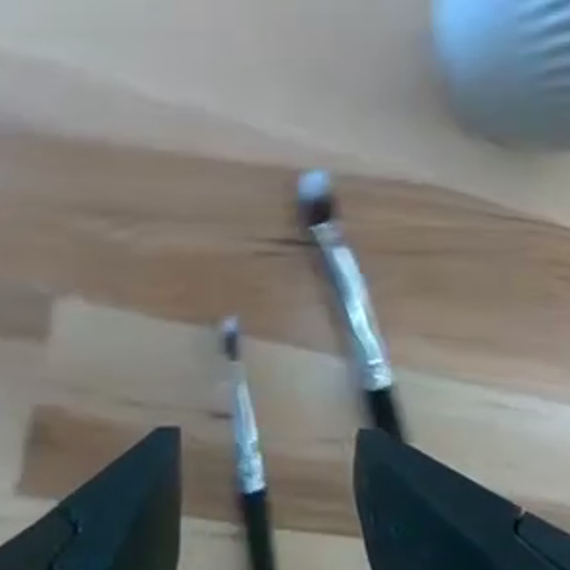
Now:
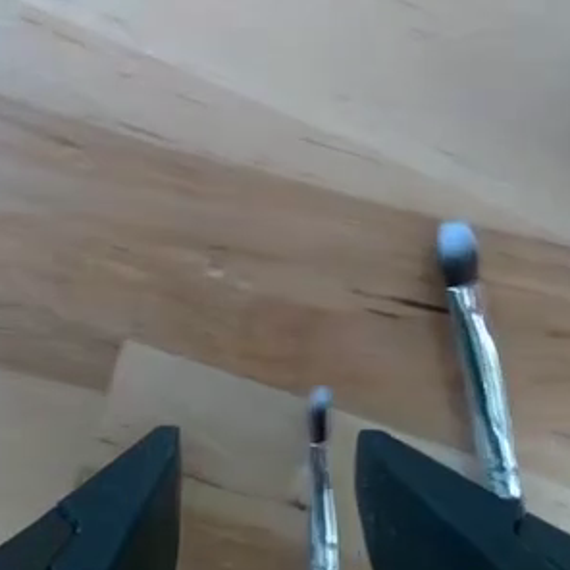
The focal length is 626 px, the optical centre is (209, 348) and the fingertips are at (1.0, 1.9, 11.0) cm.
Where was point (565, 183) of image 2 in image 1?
[395, 131]
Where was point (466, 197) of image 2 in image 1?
[317, 151]
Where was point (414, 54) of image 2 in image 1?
[251, 41]
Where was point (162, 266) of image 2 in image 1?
[77, 233]
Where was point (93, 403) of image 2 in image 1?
[36, 352]
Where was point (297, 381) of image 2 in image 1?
[201, 313]
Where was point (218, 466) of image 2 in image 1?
[147, 390]
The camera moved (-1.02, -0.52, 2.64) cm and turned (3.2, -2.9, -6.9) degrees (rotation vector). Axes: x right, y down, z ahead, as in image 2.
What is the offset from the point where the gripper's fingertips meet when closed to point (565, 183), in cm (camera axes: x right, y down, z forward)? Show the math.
Match in image 1: (395, 131)
Lens distortion: small
Corrected for the turn = (395, 131) rotated by (-3.2, 2.9, 6.9) degrees = (449, 192)
Disparity in x = 449 - 565 = -116 px
Pixels from centre = 449 - 209 = 240 px
Depth = (focal length × move right - pixels from centre × move ahead) / disparity = (626 × (-1.02) - 240 × 2.64) / (-116) = (-638.52 - 633.6) / (-116) = -1272.12 / (-116) = 11.0 cm
Right of the camera = (x - centre x) × depth / focal length = (565 - 209) × 11.0 / 626 = 6.3 cm
Down from the camera = (y - centre y) × depth / focal length = (183 - 348) × 11.0 / 626 = -2.9 cm
From the fingertips = (right, down, depth) - fingertips = (6.3, -2.9, 11.0) - (1.0, 1.9, 11.0) = (5.3, -4.8, 0.0) cm
Between the fingers? no
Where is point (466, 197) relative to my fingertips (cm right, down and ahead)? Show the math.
Match in image 1: (317, 151)
Lens distortion: small
Corrected for the turn = (317, 151) rotated by (-3.2, 2.9, 6.9) degrees = (369, 203)
Disparity in x = 369 - 466 = -97 px
Pixels from centre = 369 - 209 = 160 px
Depth = (focal length × move right - pixels from centre × move ahead) / disparity = (626 × (-1.02) - 160 × 2.64) / (-97) = (-638.52 - 422.4) / (-97) = -1060.92 / (-97) = 10.9 cm
Right of the camera = (x - centre x) × depth / focal length = (466 - 209) × 10.9 / 626 = 4.5 cm
Down from the camera = (y - centre y) × depth / focal length = (197 - 348) × 10.9 / 626 = -2.6 cm
From the fingertips = (right, down, depth) - fingertips = (4.5, -2.6, 10.9) - (1.0, 1.9, 11.0) = (3.5, -4.5, -0.1) cm
Between the fingers? no
